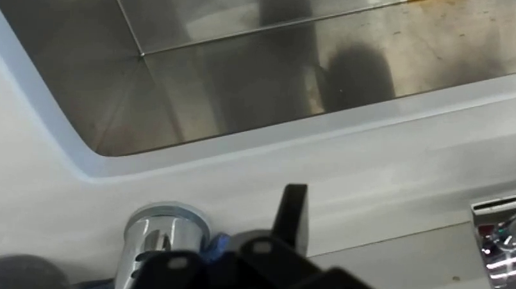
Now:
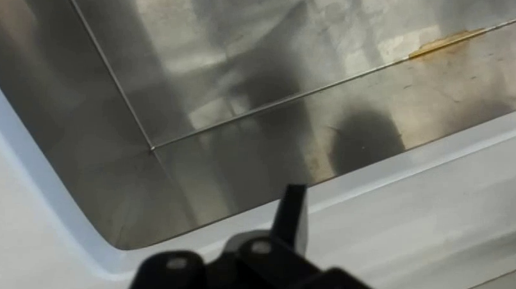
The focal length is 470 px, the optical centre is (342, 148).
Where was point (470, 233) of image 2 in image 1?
[426, 186]
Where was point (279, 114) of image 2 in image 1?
[270, 40]
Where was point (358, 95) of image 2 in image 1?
[349, 34]
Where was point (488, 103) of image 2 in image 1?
[468, 66]
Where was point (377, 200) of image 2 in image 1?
[343, 145]
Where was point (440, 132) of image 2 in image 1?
[416, 87]
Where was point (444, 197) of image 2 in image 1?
[406, 151]
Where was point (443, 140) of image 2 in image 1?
[417, 96]
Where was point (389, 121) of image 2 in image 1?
[371, 67]
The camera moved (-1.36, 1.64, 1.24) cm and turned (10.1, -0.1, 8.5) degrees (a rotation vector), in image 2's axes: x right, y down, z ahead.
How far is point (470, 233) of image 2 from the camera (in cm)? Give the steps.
Match in image 1: (426, 186)
Lens distortion: small
Corrected for the turn = (426, 186) rotated by (-10.1, 0.1, -8.5) degrees = (440, 258)
Parallax in x = 440 - 470 = -30 px
Pixels from centre = 440 - 342 = 98 px
Depth = (focal length * move right - pixels from centre * move ahead) / parallax = (470 * (-1.36) - 98 * 1.24) / (-30) = (-639.2 - 121.52) / (-30) = -760.72 / (-30) = 25.4 cm
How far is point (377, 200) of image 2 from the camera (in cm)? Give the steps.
Match in image 1: (343, 145)
Lens distortion: small
Corrected for the turn = (343, 145) rotated by (-10.1, 0.1, -8.5) degrees = (350, 228)
Parallax in y = 228 - 200 = 28 px
Pixels from centre = 228 - 148 = 80 px
Depth = (focal length * move down - pixels from centre * move ahead) / parallax = (470 * 1.64 - 80 * 1.24) / 28 = (770.8 - 99.2) / 28 = 671.6 / 28 = 24.0 cm
